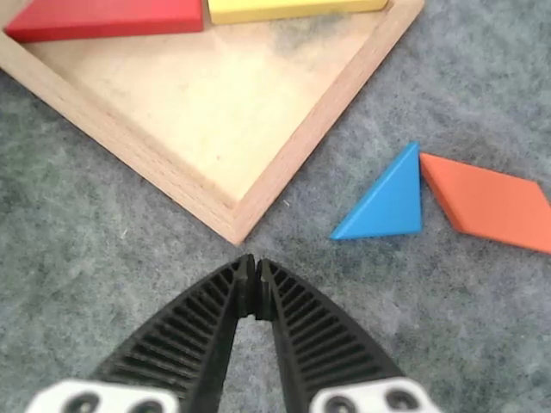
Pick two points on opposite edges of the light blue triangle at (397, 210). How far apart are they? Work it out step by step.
Physical size: about 2.4 cm
Opposite edges: (371, 188), (420, 229)
Size in pixels = sqrt((420 - 371)^2 + (229 - 188)^2) = 64 px
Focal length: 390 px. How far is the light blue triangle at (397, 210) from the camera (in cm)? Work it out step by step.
Depth = focal length * physical size / size in pixels = 390 * 2.4 / 64 = 14.6 cm
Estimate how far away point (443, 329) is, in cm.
15.4
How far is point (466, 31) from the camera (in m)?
0.165
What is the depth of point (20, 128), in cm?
14.7
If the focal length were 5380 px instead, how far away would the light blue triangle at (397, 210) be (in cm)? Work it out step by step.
Depth = focal length * physical size / size in pixels = 5380 * 2.4 / 64 = 201.8 cm
